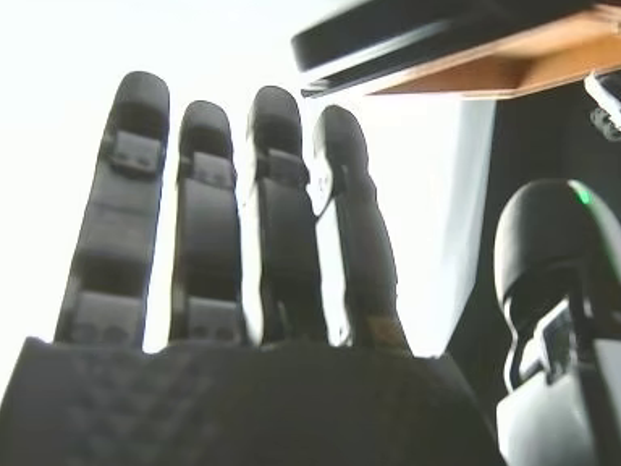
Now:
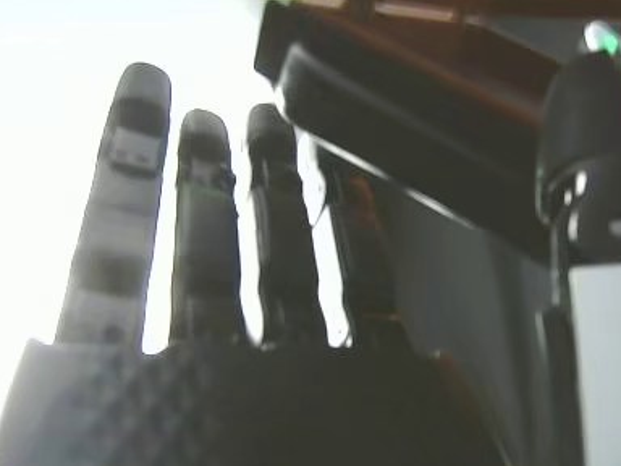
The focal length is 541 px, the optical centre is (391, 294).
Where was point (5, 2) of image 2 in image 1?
out of view
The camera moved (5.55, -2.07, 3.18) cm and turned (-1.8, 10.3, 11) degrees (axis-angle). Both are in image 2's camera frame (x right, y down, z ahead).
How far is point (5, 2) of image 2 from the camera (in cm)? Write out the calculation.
Same point in image 1: out of view, so can't triangulate
Depth ~ 36.8 cm
